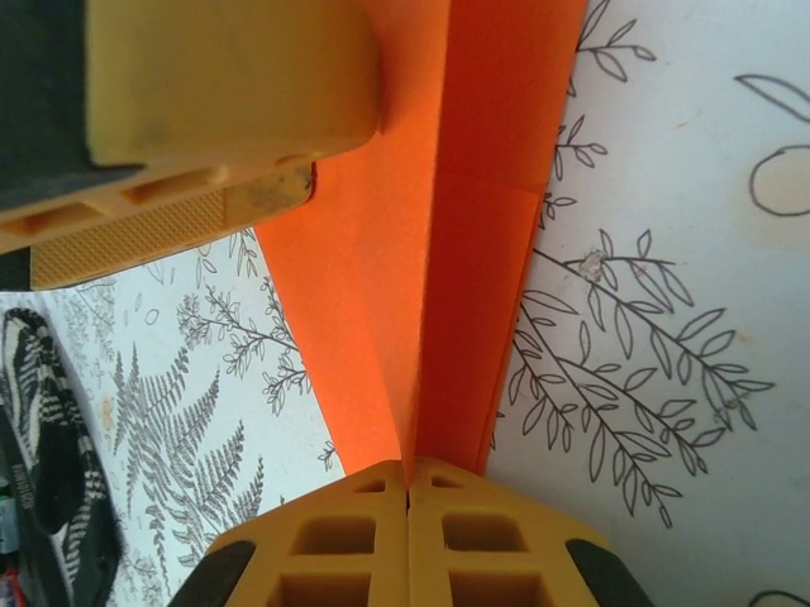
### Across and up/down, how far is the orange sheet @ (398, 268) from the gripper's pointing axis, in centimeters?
Left 0.2 centimeters / up 4.0 centimeters.

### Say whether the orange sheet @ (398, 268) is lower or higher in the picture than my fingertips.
Higher.

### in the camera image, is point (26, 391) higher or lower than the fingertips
Higher.

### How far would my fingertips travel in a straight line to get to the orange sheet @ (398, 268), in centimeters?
4.1 centimeters.

